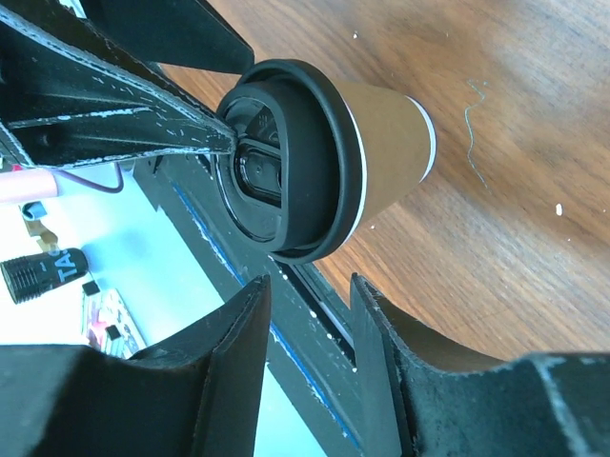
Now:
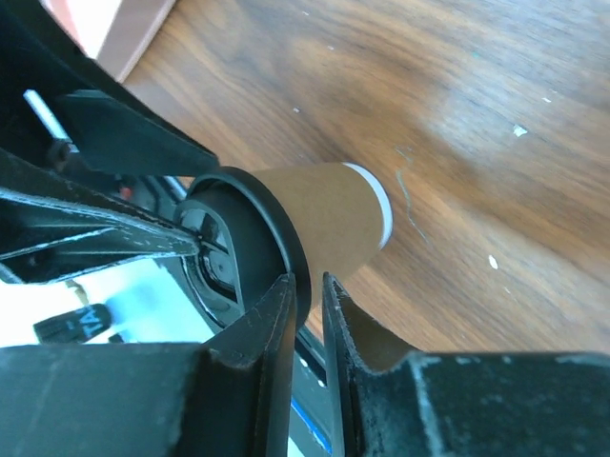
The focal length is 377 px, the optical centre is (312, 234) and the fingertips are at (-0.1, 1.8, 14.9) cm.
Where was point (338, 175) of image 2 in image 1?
[398, 99]
